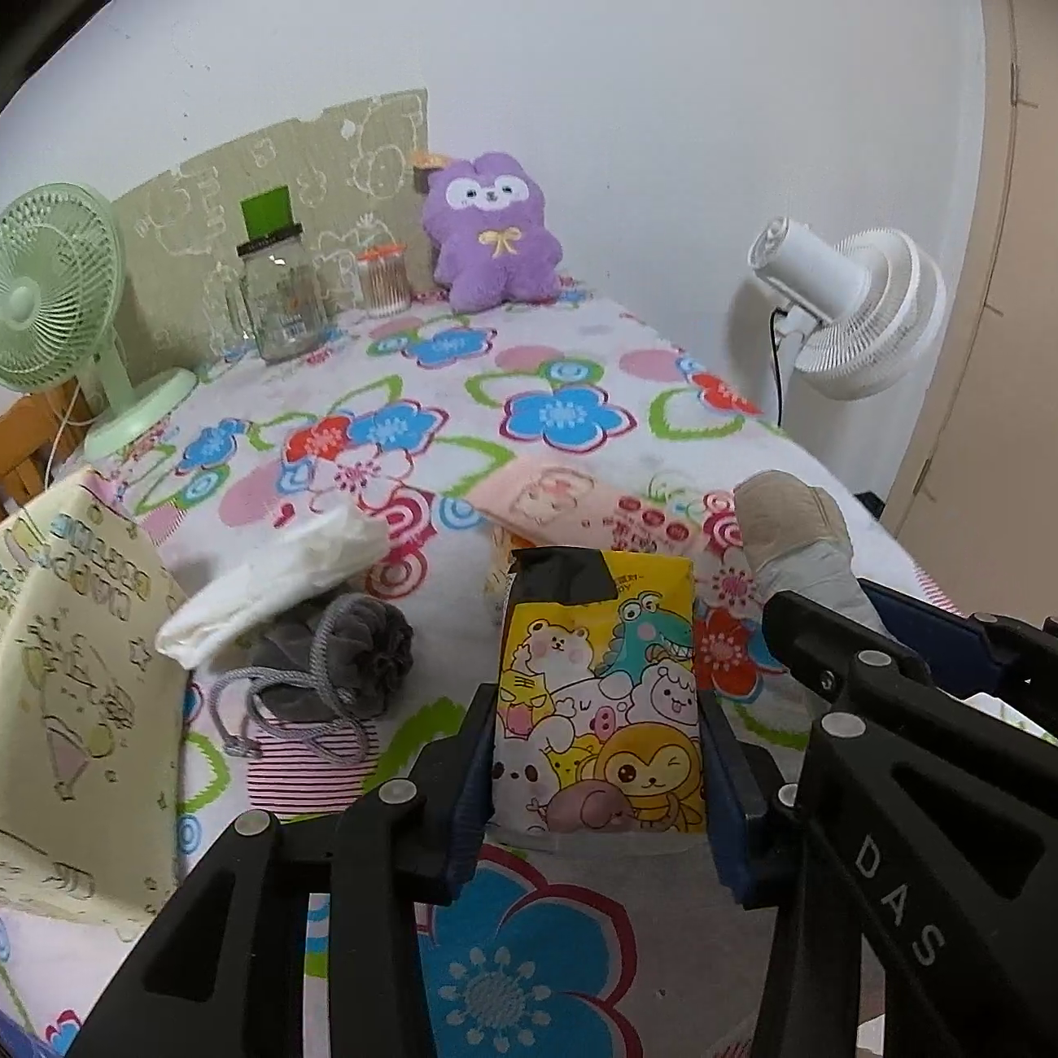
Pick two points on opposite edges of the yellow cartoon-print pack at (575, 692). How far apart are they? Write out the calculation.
True span ≈ 4.3 cm
Edge pixels: (498, 692), (695, 692)
Span in the image = 695 − 498 = 197 px
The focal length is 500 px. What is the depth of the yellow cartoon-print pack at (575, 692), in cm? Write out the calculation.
Depth = focal length × true span / span in the image = 500 × 4.3 / 197 = 10.9 cm
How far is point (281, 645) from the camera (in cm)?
14.6
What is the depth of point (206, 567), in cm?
21.6
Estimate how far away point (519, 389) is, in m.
0.32
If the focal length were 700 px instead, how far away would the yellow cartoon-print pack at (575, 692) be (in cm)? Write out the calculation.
Depth = focal length × true span / span in the image = 700 × 4.3 / 197 = 15.3 cm
